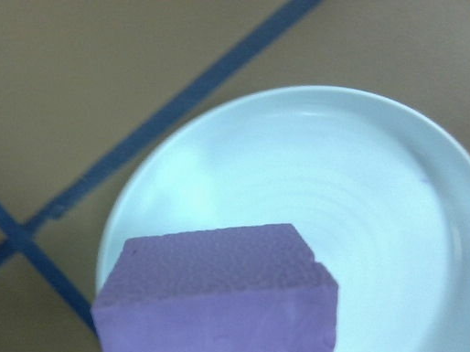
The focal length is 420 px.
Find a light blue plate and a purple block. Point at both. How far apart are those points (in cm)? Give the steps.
Light blue plate: pixel (368, 237), depth ~ 20.8 cm
Purple block: pixel (218, 329), depth ~ 10.6 cm
Offset across the image ~ 8.3 cm
Depth offset = 20.8 - 10.6 = 10.2 cm
Total distance = sqrt(offset across the image**2 + depth offset**2) = sqrt(8.3**2 + 10.2**2) = 13.2 cm
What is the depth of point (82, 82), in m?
0.204
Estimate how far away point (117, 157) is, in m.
0.211
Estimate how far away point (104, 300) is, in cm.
10.7
